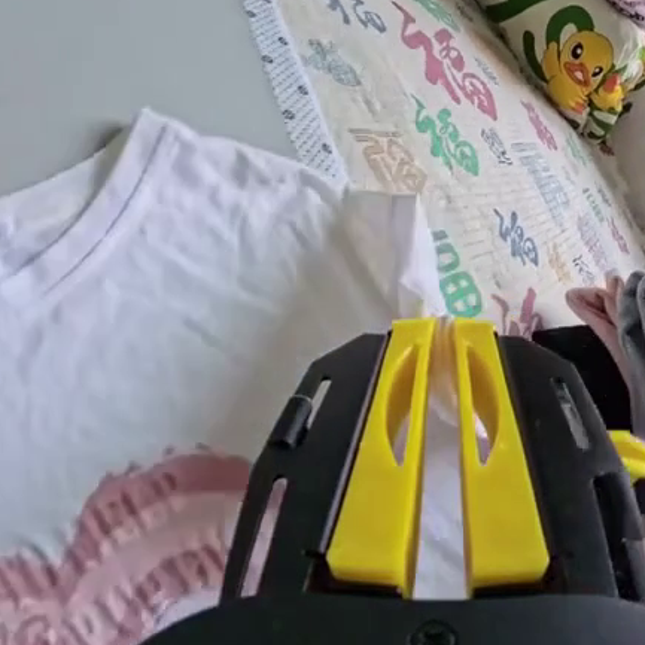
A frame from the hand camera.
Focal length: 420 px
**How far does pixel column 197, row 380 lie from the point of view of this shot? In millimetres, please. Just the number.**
254

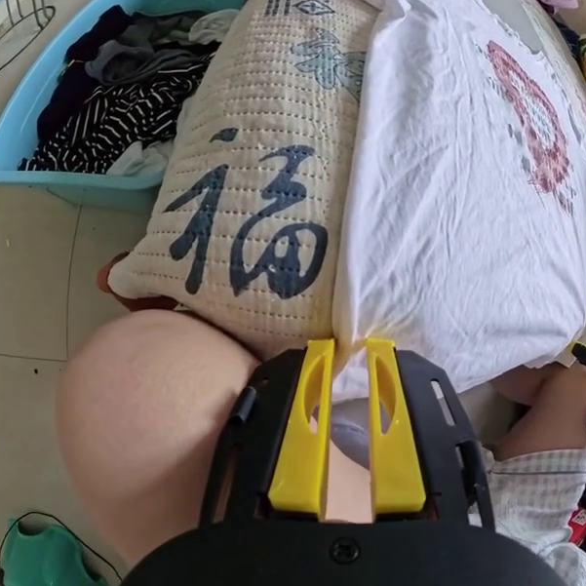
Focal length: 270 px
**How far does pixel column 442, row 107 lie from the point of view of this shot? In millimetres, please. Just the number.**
237

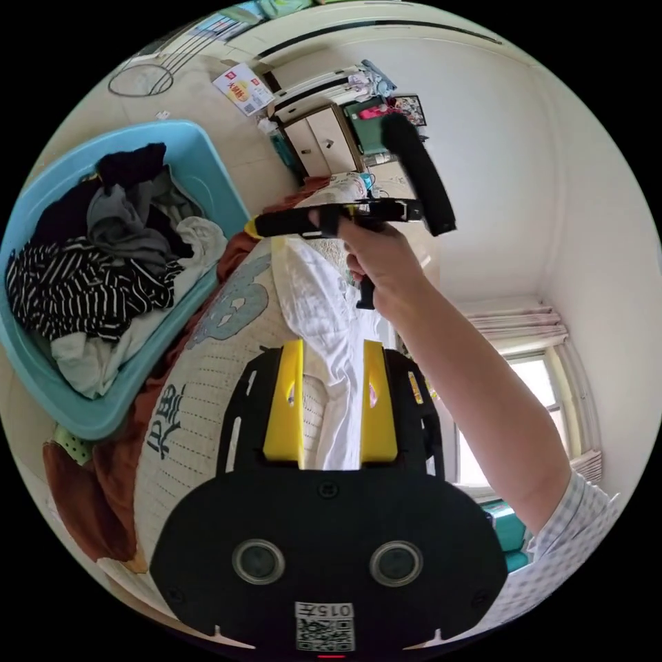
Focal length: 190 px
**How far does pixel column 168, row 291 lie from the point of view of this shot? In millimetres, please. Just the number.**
332

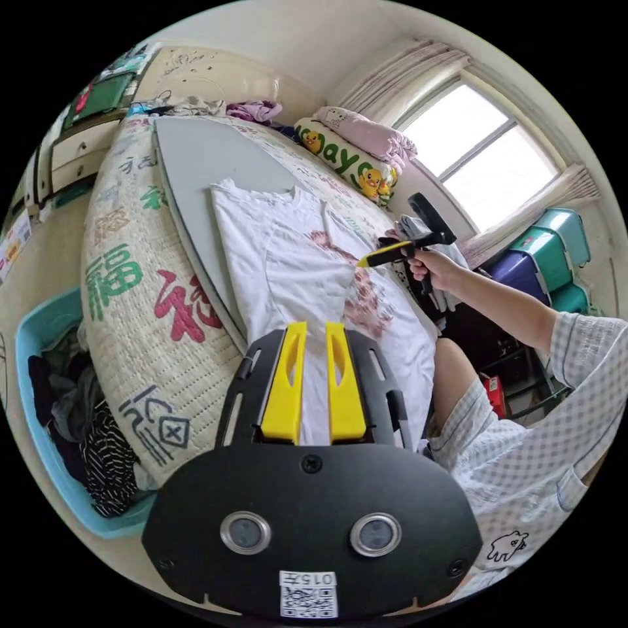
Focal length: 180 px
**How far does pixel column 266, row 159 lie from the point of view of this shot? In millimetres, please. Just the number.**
621

